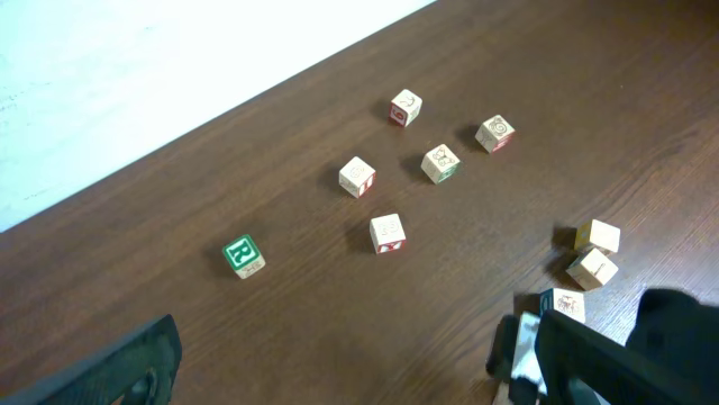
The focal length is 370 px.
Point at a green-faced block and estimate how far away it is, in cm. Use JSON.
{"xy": [243, 253], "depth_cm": 37.2}
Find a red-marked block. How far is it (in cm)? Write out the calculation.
Position in the image: (387, 234)
Edge pixels: (372, 237), (402, 229)
Size in the image = √((402 − 372)² + (237 − 229)²) = 31 px
Actual size ≈ 3.4 cm
Depth = focal length × actual size ÷ size in the image = 370 × 3.4 ÷ 31 = 40.6 cm
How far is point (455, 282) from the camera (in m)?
0.397
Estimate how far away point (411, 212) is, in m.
0.435
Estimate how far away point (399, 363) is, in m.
0.359
